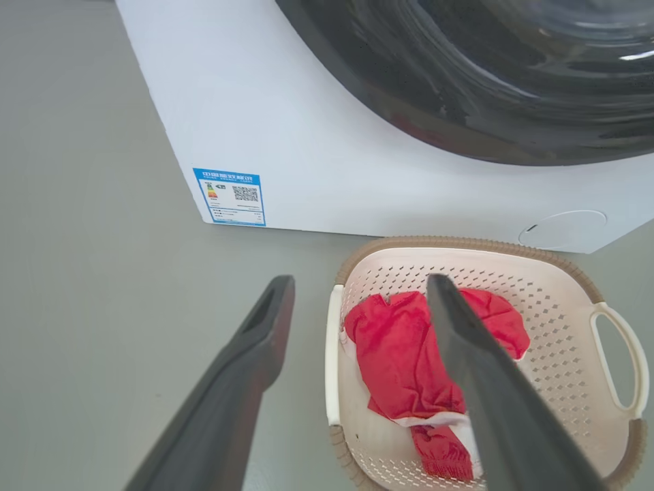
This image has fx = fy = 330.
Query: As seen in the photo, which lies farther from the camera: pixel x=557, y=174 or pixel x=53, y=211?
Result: pixel x=53, y=211
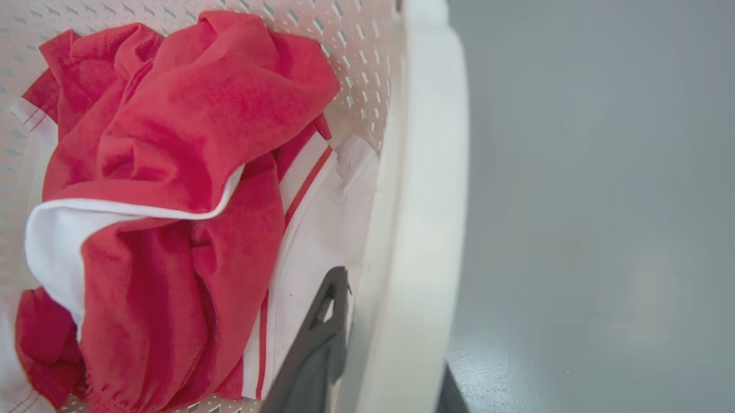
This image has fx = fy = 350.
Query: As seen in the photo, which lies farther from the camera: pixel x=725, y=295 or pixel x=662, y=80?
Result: pixel x=662, y=80
